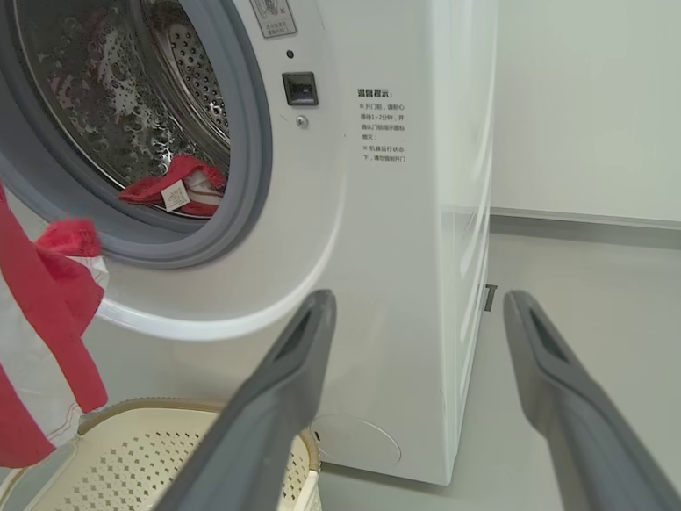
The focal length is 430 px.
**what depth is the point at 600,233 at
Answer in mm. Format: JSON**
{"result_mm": 875}

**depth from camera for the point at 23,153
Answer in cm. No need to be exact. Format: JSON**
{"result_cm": 44}

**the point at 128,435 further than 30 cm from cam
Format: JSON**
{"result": true}

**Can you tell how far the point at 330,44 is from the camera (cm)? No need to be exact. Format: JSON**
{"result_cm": 24}

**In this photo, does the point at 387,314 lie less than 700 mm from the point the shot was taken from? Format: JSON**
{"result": true}

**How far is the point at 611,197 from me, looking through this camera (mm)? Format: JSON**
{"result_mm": 782}

